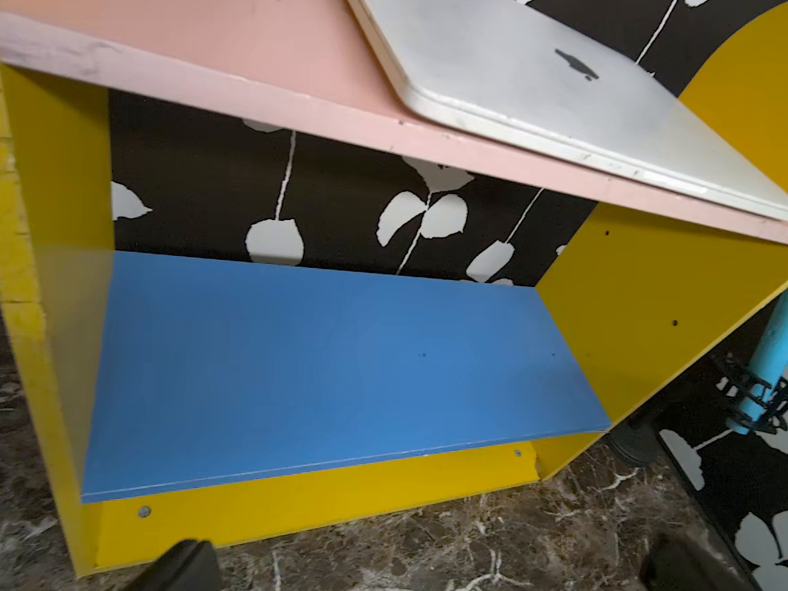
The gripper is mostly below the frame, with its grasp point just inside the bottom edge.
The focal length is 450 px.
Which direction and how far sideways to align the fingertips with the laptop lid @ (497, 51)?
3.2 cm right

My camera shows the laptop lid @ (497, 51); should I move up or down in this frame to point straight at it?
up

